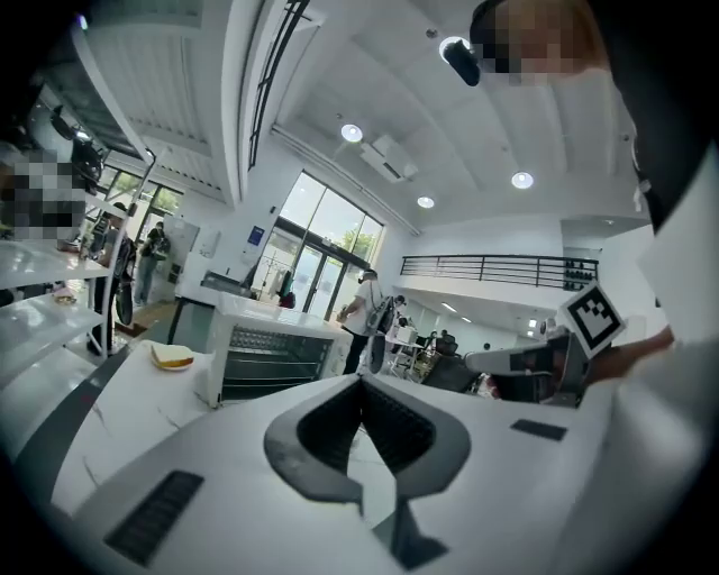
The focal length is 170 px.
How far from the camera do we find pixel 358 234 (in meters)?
5.739

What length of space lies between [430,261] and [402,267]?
116.3 cm

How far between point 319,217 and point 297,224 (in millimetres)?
759

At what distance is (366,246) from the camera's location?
5.960 metres

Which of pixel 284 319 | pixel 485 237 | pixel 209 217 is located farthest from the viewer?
pixel 485 237

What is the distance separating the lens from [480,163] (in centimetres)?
331.7

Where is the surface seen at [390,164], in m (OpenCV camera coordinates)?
(0.915, -3.570, 4.081)

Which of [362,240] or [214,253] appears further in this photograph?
[362,240]

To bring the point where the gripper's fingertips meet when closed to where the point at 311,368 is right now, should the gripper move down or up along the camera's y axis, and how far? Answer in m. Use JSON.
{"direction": "down", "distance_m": 0.235}

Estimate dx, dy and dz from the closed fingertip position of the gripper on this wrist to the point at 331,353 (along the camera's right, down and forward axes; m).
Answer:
(-0.098, 0.162, 0.462)

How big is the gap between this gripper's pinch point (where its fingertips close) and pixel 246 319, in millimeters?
372

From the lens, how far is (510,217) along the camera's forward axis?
3988mm

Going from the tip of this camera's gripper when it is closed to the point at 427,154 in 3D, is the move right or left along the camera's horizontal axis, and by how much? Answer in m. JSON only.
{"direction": "right", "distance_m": 1.913}

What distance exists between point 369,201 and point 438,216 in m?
2.705

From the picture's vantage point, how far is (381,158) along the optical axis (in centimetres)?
402.1

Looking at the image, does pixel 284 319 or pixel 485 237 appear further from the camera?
pixel 485 237

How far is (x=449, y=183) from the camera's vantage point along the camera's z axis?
435.3 cm

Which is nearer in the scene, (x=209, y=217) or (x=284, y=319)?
(x=284, y=319)

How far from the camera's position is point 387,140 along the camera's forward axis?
353.2 cm

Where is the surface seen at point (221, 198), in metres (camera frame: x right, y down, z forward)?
(-3.268, -2.256, 3.150)

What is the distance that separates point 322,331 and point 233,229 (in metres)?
4.446

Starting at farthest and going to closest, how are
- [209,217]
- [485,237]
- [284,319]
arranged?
1. [485,237]
2. [209,217]
3. [284,319]

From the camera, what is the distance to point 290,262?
178.63 inches

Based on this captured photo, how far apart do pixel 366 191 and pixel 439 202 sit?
2.580 metres

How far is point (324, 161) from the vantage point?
13.649 feet

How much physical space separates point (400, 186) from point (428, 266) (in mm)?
2941

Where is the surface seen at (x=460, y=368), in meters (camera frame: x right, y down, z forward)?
(0.909, 0.689, 1.307)
